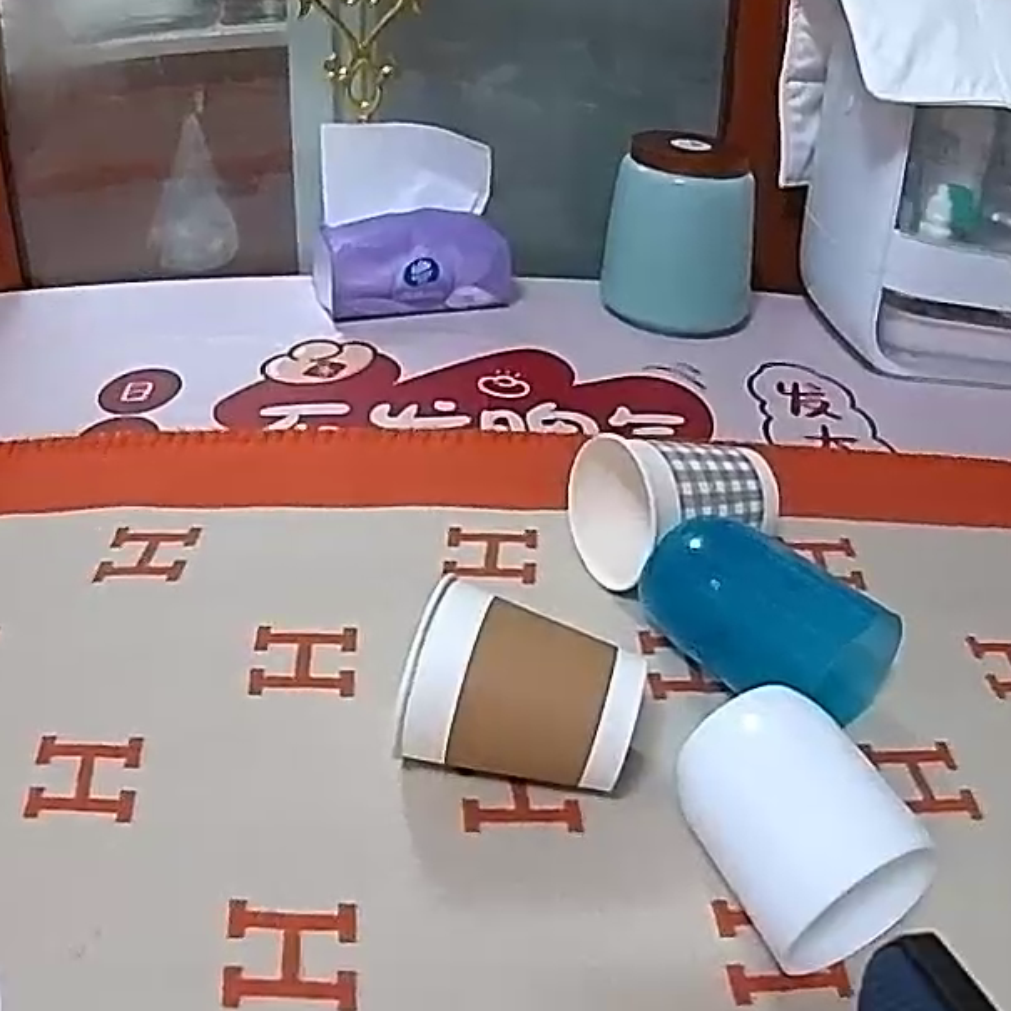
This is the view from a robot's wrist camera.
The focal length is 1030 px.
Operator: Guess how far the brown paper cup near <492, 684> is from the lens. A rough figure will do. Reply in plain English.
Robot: Roughly 0.36 metres.
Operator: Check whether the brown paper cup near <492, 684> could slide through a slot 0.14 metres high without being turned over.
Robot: yes
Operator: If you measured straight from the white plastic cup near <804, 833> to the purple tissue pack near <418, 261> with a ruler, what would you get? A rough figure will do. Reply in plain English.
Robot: About 0.53 metres, straight-line.
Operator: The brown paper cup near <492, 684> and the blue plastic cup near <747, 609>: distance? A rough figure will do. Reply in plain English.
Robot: The distance is about 0.12 metres.
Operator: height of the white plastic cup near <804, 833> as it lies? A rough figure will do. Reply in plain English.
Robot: It stands 0.06 metres high.
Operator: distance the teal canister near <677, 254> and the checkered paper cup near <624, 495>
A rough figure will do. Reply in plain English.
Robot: They're about 0.30 metres apart.
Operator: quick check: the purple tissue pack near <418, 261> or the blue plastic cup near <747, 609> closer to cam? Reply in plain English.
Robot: The blue plastic cup is nearer.
